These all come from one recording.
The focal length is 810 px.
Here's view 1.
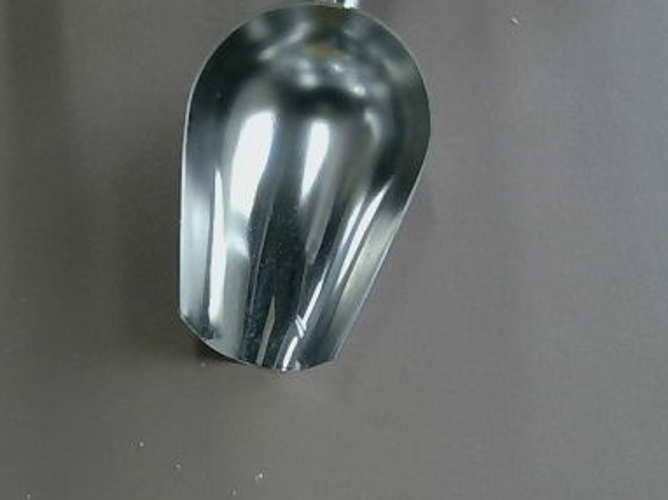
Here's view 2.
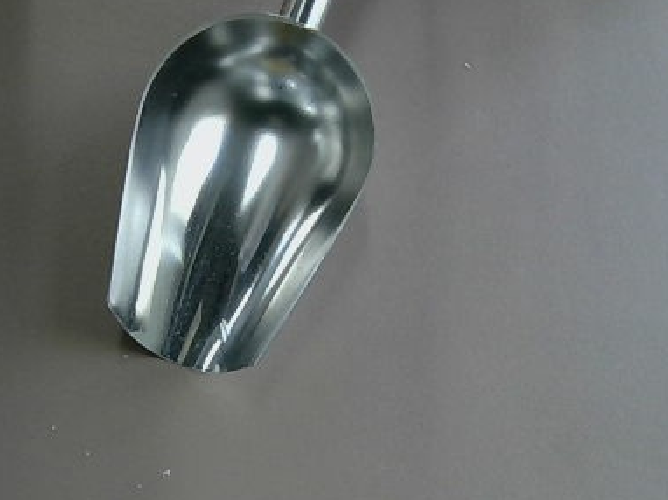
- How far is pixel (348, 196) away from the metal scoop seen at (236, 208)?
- I get 4.8 cm.
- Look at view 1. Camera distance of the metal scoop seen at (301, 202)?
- It's roughly 33.4 cm from the lens.
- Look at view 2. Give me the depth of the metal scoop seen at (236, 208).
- The depth is 33.9 cm.
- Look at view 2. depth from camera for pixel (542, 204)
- Its depth is about 37.5 cm.
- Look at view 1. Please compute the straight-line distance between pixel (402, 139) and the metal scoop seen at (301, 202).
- Approximately 4.7 cm.
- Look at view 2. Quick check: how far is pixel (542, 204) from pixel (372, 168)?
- They're about 7.8 cm apart.
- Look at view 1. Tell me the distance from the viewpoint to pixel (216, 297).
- About 32.9 cm from the camera.
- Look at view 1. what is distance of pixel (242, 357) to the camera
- Pixel (242, 357) sits about 33.7 cm away.
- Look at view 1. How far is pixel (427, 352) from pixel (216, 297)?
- It comes to 9.4 cm.
